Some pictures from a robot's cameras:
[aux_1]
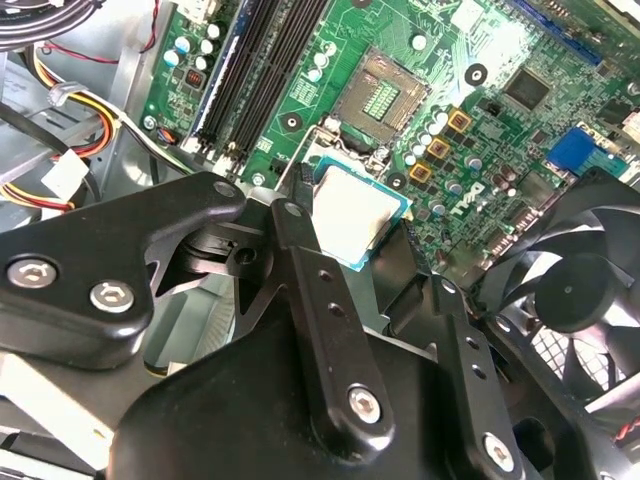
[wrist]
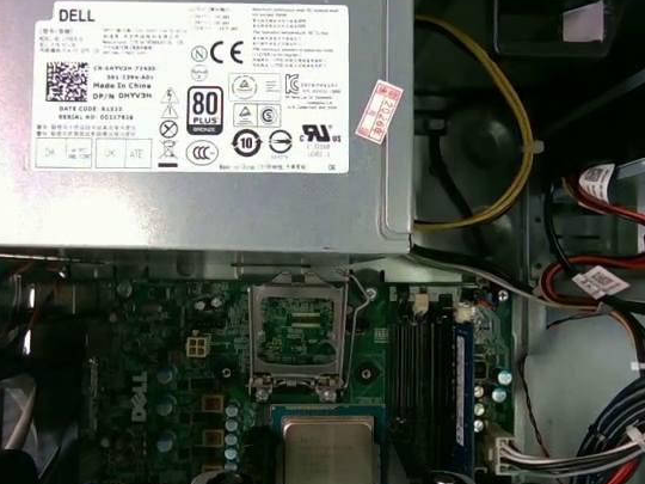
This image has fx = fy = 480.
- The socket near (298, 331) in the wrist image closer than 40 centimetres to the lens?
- yes
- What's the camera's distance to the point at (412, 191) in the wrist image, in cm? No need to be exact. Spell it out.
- twelve centimetres
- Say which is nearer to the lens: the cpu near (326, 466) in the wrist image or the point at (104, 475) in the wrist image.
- the cpu near (326, 466) in the wrist image
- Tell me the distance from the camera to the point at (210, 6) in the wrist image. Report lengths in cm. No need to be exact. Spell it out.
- twelve centimetres
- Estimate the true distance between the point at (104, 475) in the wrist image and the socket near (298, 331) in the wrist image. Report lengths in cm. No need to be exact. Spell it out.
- thirteen centimetres
